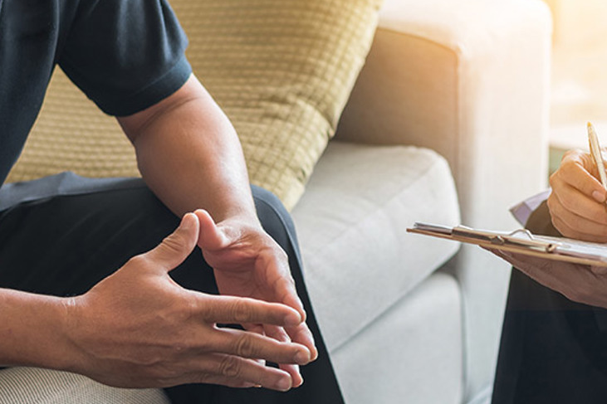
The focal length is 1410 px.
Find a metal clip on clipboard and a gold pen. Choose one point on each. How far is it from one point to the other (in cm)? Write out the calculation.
Metal clip on clipboard: pixel (490, 236), depth ≈ 139.4 cm
Gold pen: pixel (600, 171), depth ≈ 153.8 cm
Offset in the image plane ≈ 14.6 cm
Depth offset = 153.8 - 139.4 = 14.4 cm
Straight-line distance = √(offset in the image plane² + depth offset²) = √(14.6² + 14.4²) = 20.5 cm
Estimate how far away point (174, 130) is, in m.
1.649
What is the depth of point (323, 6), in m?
2.009
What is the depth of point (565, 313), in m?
1.622
